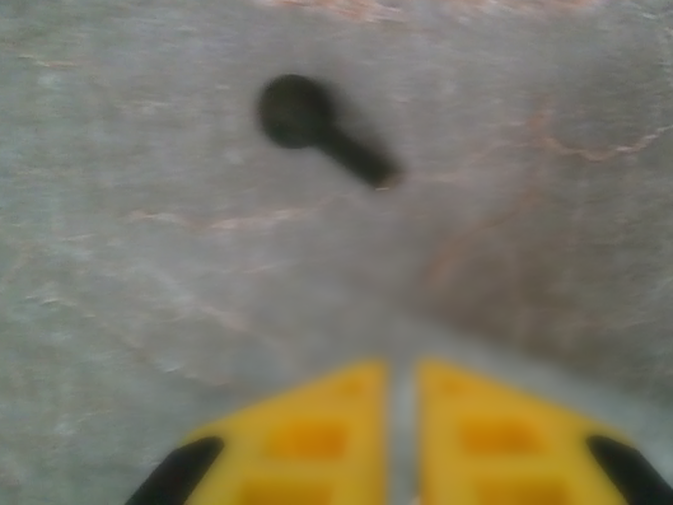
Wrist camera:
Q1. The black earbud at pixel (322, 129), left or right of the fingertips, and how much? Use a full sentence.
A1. Seen from the wrist camera, the black earbud at pixel (322, 129) is offset from the fingertips by 1.6 cm left.

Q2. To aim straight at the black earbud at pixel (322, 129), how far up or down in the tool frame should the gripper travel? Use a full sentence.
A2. The up/down move of the end effector in its own frame that lines it up with the black earbud at pixel (322, 129) is 4.0 cm up.

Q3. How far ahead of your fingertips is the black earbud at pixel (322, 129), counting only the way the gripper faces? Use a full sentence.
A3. Looking down the gripper's axis, the fingertips are behind the black earbud at pixel (322, 129) by 2.9 cm.

